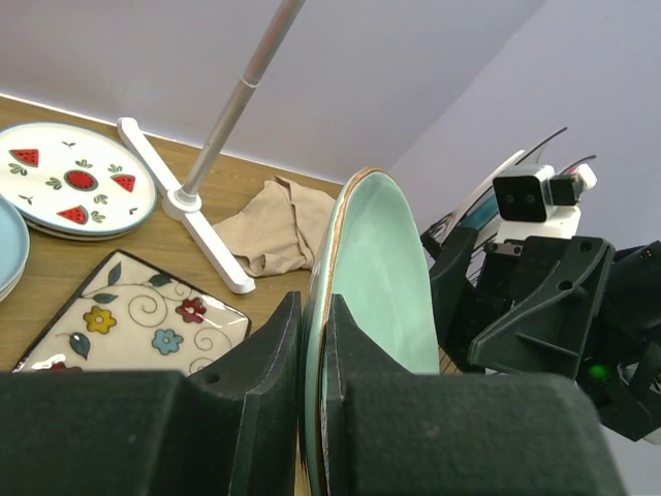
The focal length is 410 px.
Looking through the camera, the point at x=59, y=158 is about 56 cm away.
The point at x=592, y=48 lies at roughly 78 cm from the camera.
From where the picture was taken, the point at x=238, y=63 is about 70 cm away.
The distance from the camera to the point at x=512, y=112 is 89 cm.
The estimated depth of the point at x=46, y=379 from the camera is 3 cm.
